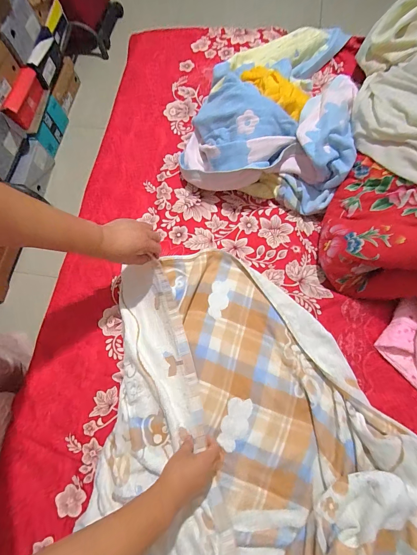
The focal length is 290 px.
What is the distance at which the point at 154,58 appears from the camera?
827 millimetres

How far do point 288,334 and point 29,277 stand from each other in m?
1.115

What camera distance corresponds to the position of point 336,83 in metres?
0.721

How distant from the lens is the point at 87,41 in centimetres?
146.9

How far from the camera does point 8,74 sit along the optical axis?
114.2 centimetres

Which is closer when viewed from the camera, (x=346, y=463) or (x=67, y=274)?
(x=346, y=463)

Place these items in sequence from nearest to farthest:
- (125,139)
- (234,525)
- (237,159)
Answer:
1. (234,525)
2. (237,159)
3. (125,139)

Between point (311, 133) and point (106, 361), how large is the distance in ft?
2.066

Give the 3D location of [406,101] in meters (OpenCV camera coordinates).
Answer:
(0.361, -0.322, 0.526)

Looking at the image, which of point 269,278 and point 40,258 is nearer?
point 269,278

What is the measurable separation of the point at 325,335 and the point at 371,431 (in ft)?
0.568

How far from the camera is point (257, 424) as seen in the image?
0.544m

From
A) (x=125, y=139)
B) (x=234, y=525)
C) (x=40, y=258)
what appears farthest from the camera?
(x=40, y=258)

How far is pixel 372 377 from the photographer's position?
1.821ft

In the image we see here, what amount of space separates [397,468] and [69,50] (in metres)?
2.044

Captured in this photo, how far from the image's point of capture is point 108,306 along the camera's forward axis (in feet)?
2.083

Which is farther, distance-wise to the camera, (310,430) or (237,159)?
(237,159)

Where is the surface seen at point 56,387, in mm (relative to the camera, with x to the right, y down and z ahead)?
(-304, 220, 576)

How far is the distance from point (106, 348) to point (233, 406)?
284 mm

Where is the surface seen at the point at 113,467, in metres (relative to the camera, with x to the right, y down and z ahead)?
(-0.173, 0.347, 0.525)

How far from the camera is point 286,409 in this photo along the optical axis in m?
0.546

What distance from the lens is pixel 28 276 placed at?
121.2cm

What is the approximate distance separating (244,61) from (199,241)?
1.626 ft
